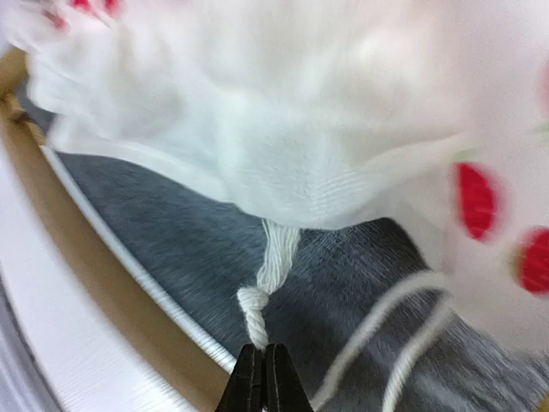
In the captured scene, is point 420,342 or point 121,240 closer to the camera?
point 420,342

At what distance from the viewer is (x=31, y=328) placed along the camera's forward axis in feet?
0.725

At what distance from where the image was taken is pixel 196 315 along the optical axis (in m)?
0.147

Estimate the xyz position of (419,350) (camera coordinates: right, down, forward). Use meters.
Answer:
(0.081, 0.077, 0.131)

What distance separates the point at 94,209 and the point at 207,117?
0.118 meters

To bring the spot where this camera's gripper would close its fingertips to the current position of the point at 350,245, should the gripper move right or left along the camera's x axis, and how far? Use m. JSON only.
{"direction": "right", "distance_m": 0.043}

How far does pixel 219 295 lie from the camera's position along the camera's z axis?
0.485ft

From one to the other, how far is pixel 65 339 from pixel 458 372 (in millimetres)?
317

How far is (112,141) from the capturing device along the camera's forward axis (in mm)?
125

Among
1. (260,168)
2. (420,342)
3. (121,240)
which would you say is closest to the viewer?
(260,168)

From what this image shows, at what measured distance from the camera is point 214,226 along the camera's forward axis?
0.509ft

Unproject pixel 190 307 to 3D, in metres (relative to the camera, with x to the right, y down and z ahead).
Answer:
(-0.042, 0.054, 0.148)

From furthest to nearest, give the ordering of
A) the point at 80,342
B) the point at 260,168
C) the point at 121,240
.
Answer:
the point at 80,342 → the point at 121,240 → the point at 260,168

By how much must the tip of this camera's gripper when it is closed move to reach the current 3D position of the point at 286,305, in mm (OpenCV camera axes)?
(10, -1, 53)

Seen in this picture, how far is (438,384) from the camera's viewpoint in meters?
0.124

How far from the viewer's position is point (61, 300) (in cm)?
22.5

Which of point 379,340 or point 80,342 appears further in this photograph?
point 80,342

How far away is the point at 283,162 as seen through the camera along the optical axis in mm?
89

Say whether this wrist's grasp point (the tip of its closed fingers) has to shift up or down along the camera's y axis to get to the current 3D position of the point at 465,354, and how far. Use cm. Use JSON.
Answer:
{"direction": "down", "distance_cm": 3.1}

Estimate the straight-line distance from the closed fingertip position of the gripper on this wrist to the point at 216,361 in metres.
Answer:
0.060

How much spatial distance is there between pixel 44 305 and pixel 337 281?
279 mm

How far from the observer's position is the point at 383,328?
0.449 feet

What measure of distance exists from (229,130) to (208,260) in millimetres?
82

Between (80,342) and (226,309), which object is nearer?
(226,309)

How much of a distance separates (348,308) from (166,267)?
10.0cm

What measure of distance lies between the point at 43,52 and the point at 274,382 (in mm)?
209

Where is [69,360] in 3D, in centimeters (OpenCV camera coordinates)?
(-19.0, 14.7, 21.2)
